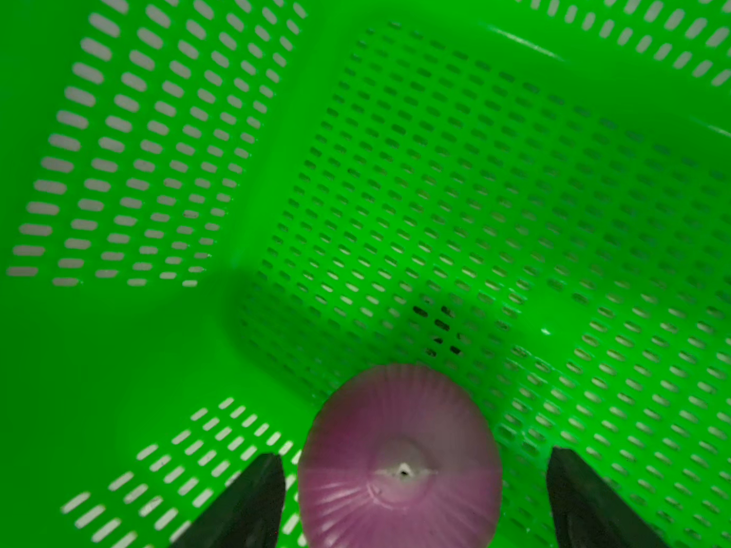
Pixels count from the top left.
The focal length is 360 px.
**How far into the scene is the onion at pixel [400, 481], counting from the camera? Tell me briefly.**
Looks like 11.5 centimeters.

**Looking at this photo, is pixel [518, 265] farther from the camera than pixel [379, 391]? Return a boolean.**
True

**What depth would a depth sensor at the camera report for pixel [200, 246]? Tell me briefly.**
I'd say 18.0 centimeters.

